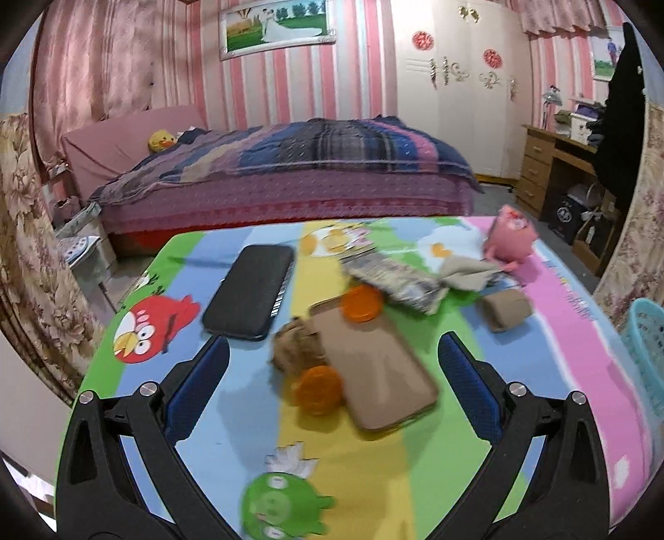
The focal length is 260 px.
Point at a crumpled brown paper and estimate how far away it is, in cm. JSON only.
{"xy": [297, 347], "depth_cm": 20.0}
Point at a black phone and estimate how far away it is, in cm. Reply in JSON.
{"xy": [248, 290], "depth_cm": 28.3}
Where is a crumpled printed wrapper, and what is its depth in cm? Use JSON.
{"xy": [394, 278], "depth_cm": 27.6}
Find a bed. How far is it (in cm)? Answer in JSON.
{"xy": [290, 175], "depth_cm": 100.2}
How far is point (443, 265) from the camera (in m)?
0.304
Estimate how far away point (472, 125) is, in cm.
195.1
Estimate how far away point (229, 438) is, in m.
0.159
